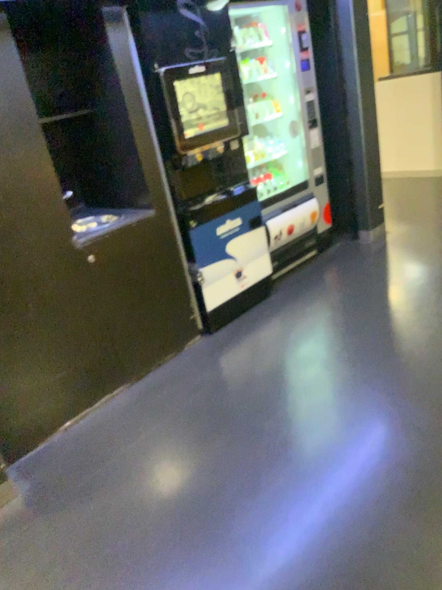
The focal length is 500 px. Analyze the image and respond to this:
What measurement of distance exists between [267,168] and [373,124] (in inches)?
38.3

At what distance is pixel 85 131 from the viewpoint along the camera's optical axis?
2.90 m

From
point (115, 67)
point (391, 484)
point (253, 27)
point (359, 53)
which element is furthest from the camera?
point (359, 53)

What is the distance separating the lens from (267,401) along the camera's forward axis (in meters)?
2.32

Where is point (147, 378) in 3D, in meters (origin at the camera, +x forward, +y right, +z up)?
(2.73, -0.40, -0.49)

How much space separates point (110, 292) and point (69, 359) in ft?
1.28

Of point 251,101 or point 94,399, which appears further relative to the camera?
point 251,101

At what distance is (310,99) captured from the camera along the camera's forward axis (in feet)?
12.5

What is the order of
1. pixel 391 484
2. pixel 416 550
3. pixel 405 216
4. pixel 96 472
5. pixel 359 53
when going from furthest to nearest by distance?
1. pixel 405 216
2. pixel 359 53
3. pixel 96 472
4. pixel 391 484
5. pixel 416 550

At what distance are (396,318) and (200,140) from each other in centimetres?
148

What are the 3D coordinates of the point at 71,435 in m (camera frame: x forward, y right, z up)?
(2.36, -0.71, -0.70)

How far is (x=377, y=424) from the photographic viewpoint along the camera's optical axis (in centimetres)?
203

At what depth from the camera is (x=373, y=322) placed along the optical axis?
9.17 feet

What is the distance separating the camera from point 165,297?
9.36ft

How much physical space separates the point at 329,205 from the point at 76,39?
2276mm

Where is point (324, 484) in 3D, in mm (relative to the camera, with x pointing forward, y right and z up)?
(1790, 377, -703)

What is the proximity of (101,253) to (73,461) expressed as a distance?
98 cm

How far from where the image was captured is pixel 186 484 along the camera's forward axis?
1.92 m

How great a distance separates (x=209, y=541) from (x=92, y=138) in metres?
2.14

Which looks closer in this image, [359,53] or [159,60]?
[159,60]

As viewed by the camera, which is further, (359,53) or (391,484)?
(359,53)

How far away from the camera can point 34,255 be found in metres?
2.22

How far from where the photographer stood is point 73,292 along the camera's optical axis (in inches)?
94.1
